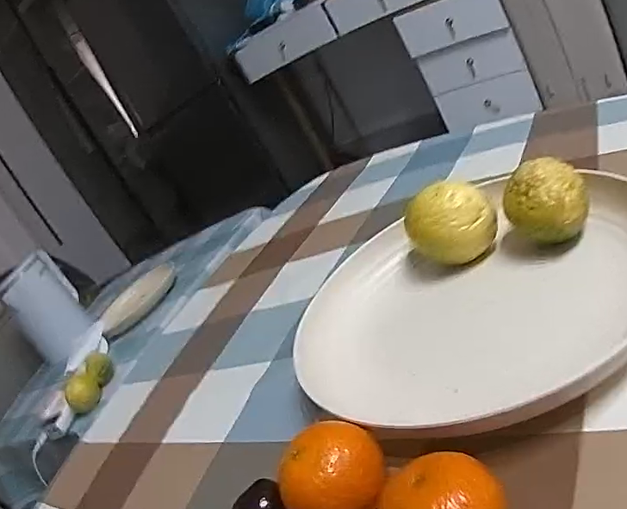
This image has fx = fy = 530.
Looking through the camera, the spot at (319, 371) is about 255 millimeters away.
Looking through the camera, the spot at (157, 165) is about 2529 millimeters away.
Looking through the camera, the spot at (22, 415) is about 959 millimeters away.
